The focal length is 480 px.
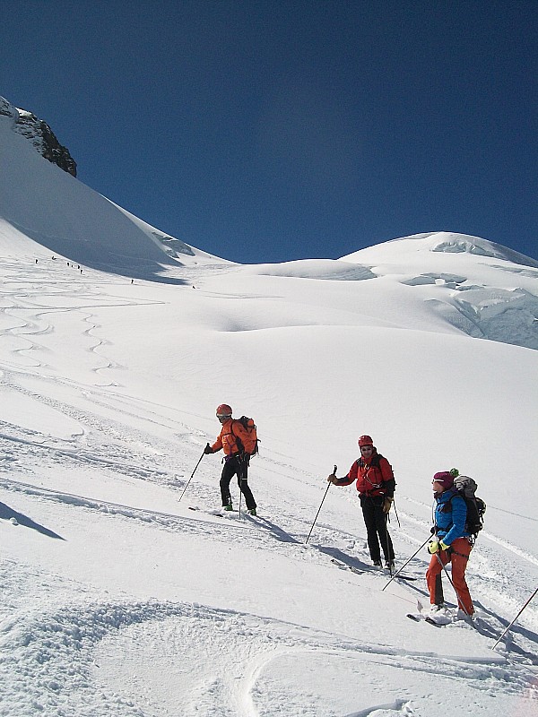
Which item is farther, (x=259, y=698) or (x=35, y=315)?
(x=35, y=315)

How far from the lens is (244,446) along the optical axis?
6898mm

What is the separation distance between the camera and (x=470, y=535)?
478 cm

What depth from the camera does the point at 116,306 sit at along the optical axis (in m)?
29.1

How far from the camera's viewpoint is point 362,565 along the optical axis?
5.59m

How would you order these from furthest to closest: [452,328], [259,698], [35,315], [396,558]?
[452,328] > [35,315] > [396,558] > [259,698]

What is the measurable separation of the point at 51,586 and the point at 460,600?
12.2 ft

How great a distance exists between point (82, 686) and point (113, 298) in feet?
105

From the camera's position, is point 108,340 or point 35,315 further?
point 35,315

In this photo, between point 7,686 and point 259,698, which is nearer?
point 7,686

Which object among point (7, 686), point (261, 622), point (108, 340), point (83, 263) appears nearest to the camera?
point (7, 686)

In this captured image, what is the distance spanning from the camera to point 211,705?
2439 millimetres

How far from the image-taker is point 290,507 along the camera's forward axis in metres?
7.24

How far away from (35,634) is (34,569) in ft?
2.39

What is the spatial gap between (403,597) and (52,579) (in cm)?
346

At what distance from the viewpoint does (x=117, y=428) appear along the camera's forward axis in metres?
9.14

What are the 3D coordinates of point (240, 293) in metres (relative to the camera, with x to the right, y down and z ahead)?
(-2.56, -5.90, 43.22)

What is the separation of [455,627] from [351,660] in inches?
64.3

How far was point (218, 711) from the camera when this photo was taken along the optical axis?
2422 millimetres

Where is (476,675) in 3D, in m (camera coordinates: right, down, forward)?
(1.53, 2.33, 3.51)

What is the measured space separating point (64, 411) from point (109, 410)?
4.58 feet

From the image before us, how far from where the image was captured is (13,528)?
147 inches

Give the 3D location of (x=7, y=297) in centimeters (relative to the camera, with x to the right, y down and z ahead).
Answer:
(-1534, -361, 2797)
